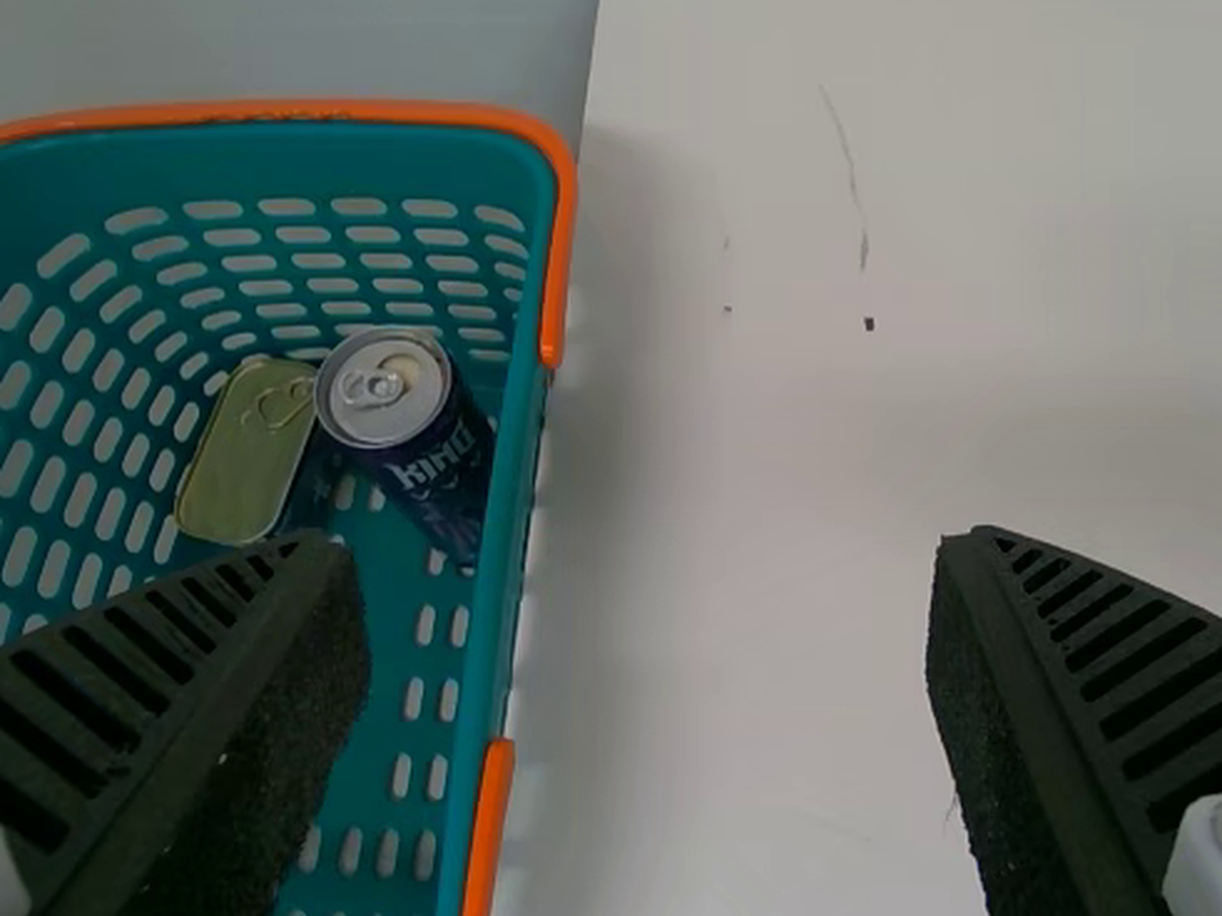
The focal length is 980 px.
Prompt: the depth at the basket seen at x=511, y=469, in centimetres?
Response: It's about 31.1 centimetres away.

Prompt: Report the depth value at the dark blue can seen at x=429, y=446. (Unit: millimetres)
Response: That's 379 millimetres.

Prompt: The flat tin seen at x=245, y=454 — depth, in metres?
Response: Maybe 0.490 metres.

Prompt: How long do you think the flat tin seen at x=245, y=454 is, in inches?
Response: Probably 4.0 inches.

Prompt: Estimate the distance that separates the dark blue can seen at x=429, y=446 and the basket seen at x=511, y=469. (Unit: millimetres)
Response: About 83 millimetres, straight-line.

